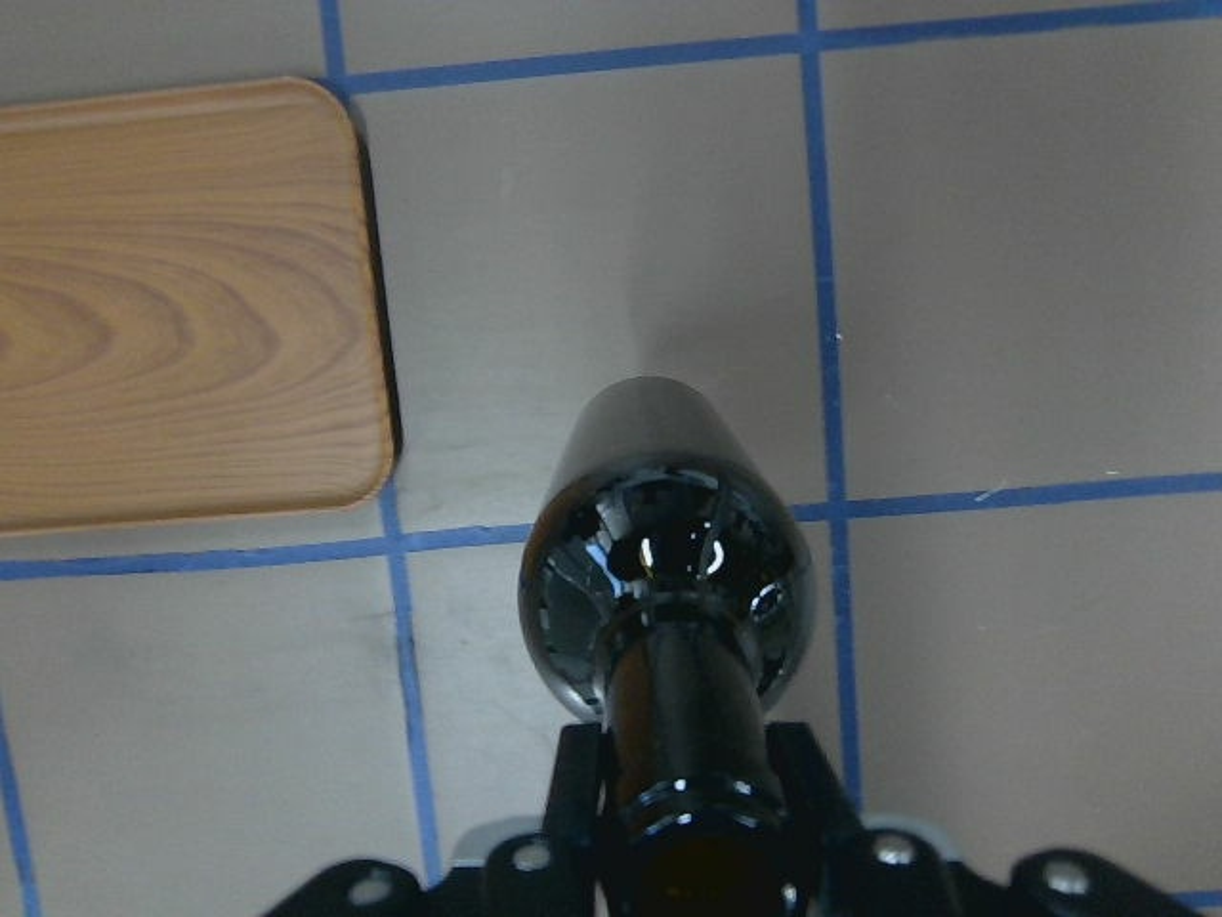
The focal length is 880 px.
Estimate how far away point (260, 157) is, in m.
0.458
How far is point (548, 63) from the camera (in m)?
0.451
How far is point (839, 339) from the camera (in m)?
0.465
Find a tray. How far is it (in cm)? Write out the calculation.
Location: (170, 306)
Endpoints: (170, 91), (202, 516)
Span in pixels = sqrt((202 - 170)^2 + (516 - 91)^2) = 426 px
Real span ≈ 22.3 cm
Distance = focal length * real span / span in pixels = 880 * 22.3 / 426 = 46.1 cm
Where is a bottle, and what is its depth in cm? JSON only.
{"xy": [663, 572], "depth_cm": 19.0}
